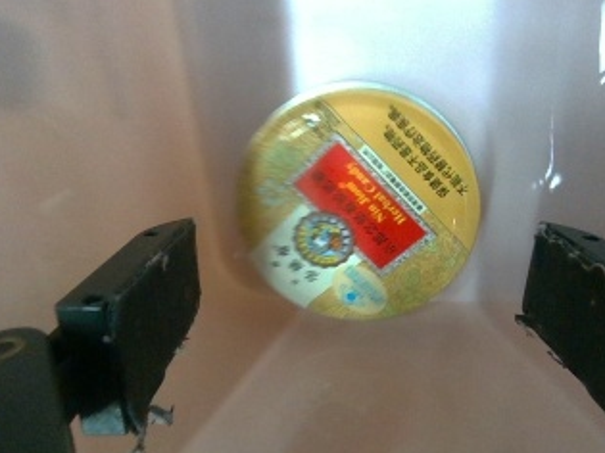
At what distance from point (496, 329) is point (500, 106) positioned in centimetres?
8.1

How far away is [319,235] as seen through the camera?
5.27 inches

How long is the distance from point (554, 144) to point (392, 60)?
0.056 metres

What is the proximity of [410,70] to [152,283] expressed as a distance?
0.310 ft

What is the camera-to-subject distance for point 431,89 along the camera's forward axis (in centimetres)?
12.4

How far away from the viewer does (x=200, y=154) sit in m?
0.148

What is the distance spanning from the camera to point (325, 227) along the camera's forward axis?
0.435ft

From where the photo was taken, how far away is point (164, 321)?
0.264 feet

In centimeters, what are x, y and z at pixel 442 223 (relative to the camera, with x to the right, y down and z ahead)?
(4.3, -0.1, 12.5)

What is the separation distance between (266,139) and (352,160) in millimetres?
27

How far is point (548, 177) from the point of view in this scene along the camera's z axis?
0.419ft

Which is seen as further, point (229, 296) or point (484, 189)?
point (229, 296)

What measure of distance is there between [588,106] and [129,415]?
0.138 m

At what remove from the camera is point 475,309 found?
0.510 ft

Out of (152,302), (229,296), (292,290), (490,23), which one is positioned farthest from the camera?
(229,296)

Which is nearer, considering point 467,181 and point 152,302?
point 152,302

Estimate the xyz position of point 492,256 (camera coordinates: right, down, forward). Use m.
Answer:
(0.066, 0.010, 0.143)

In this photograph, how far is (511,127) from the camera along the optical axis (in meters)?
0.124

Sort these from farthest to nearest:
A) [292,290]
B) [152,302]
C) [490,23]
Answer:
[292,290], [490,23], [152,302]

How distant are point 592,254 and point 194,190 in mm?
123

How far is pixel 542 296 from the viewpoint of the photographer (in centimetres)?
8.6

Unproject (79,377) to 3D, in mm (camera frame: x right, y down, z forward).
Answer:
(-34, 23, 65)

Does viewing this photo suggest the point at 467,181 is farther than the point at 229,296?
No
